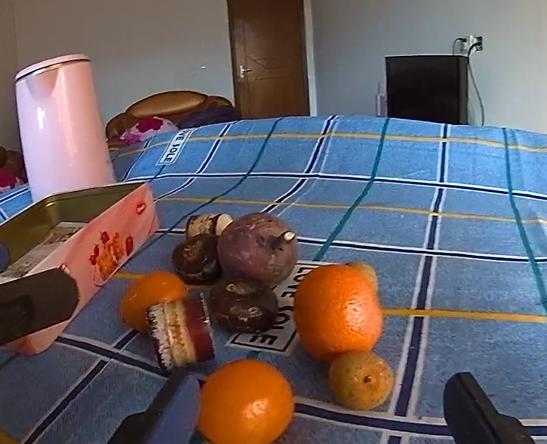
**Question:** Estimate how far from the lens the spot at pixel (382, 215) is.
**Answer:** approximately 33.7 cm

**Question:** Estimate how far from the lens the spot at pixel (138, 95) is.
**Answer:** approximately 406.7 cm

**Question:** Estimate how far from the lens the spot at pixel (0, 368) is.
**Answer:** approximately 18.9 cm

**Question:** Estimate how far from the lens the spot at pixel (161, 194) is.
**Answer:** approximately 47.2 cm

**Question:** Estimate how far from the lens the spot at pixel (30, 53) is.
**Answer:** approximately 360.0 cm

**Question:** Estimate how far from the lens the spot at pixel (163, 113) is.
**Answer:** approximately 370.2 cm

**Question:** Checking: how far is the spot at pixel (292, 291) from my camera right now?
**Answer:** approximately 23.8 cm

